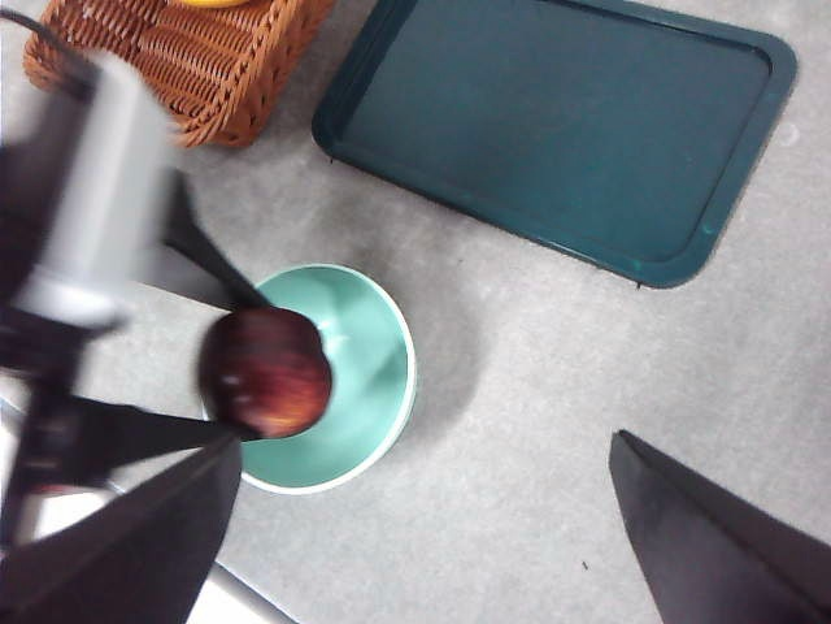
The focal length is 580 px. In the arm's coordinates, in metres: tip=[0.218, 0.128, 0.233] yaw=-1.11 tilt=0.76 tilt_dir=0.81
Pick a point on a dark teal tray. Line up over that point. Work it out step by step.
Dark teal tray: at (558, 124)
Where the gripper would land: (542, 489)
Gap right in the image ≈ 0.022 m
Gap up in the image ≈ 0.216 m
Image right, in the arm's axes = (cos(yaw), sin(yaw)) = (cos(-1.11), sin(-1.11)) = (0.445, -0.896)
Image up, in the arm's axes = (-sin(yaw), cos(yaw)) = (0.896, 0.445)
Move = gap right · image right + gap up · image up = 0.022 · (0.445, -0.896) + 0.216 · (0.896, 0.445) = (0.203, 0.076) m
Target = tip + move = (0.218, 0.128) + (0.203, 0.076) = (0.421, 0.204) m
Length of the move = √(0.203² + 0.076²) = 0.217 m
Lined up already (within 0.02 m)? 0.217 ≥ 0.02, so no
